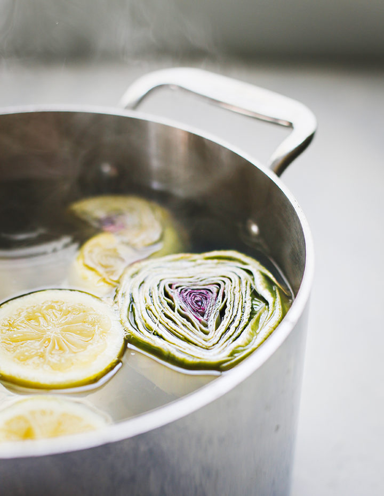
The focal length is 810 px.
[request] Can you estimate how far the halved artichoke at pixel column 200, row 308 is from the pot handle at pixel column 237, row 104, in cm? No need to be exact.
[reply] About 13 centimetres.
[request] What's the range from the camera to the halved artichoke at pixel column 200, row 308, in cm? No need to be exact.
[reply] It's 42 centimetres away.
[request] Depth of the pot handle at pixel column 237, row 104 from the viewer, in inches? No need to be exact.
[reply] It's roughly 18 inches from the lens.
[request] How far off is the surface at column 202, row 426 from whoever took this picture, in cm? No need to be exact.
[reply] The surface at column 202, row 426 sits about 30 centimetres away.
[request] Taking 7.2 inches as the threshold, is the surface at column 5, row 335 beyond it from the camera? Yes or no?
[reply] Yes.
